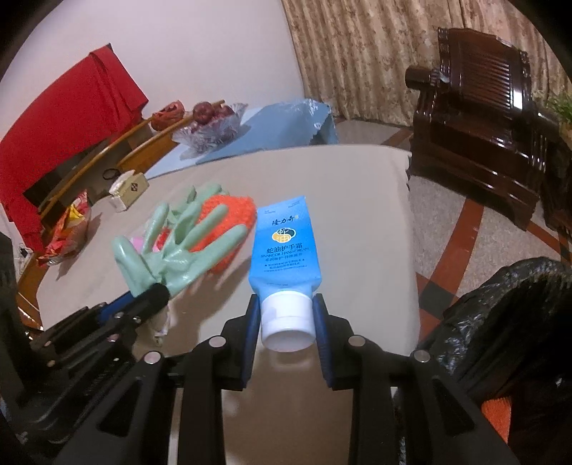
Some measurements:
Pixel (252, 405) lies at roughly 6 inches from the camera.
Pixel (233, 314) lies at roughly 8 inches from the camera.
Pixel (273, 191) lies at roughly 13 inches from the camera.
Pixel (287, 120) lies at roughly 24 inches from the camera.
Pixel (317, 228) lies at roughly 10 inches from the camera.
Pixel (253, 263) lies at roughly 6 inches from the camera.
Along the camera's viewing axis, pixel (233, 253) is 10 inches out.
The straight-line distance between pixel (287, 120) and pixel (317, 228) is 20 inches.
